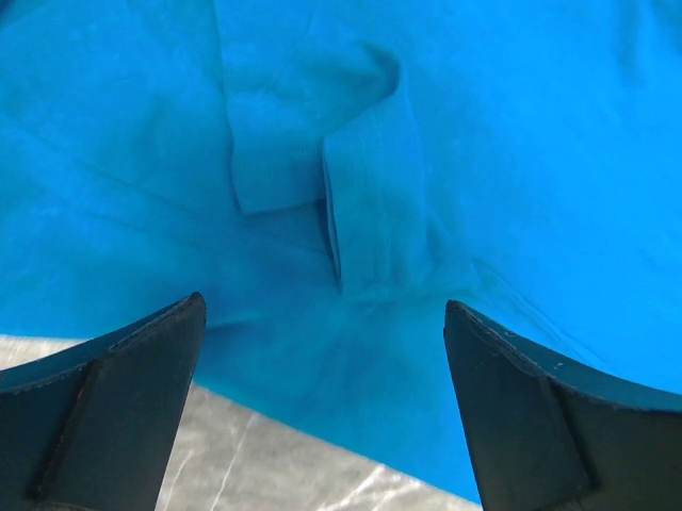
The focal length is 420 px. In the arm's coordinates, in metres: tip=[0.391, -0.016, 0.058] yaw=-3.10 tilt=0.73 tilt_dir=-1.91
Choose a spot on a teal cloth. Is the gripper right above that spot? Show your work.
Teal cloth: at (335, 167)
Spot straight below the gripper: (297, 278)
Error right in the picture ~ 0.010 m
Error up in the picture ~ 0.050 m
Picture right, in the arm's axes = (cos(yaw), sin(yaw)) = (cos(-3.10), sin(-3.10)) = (-0.999, -0.042)
Picture up, in the arm's axes = (-sin(yaw), cos(yaw)) = (0.042, -0.999)
Move = error right * picture right + error up * picture up = 0.010 * (-0.999, -0.042) + 0.050 * (0.042, -0.999) = (-0.008, -0.050) m
Goal = tip + move = (0.391, -0.016) + (-0.008, -0.050) = (0.383, -0.066) m
Distance to move = sqrt((-0.008)**2 + (-0.050)**2) = 0.051 m
Lined up (within 0.02 m)? 0.051 >= 0.02, so no
